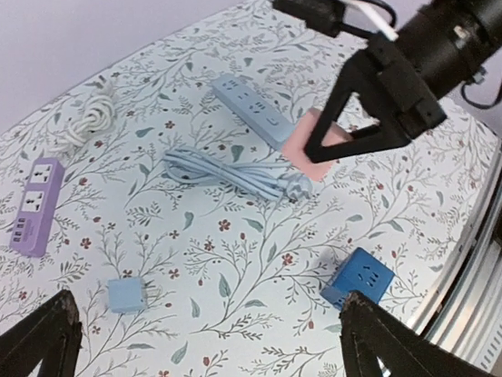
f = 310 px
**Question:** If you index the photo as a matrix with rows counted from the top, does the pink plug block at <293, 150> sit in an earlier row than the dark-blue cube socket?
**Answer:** Yes.

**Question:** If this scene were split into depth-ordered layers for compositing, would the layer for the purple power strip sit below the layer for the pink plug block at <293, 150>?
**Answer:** Yes.

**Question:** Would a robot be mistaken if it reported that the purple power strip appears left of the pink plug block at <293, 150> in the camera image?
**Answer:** No.

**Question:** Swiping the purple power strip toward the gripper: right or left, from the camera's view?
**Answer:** Right.

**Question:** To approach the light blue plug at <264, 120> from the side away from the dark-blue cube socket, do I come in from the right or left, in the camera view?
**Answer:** Left.

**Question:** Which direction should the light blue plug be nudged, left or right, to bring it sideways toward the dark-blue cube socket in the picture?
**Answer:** Right.

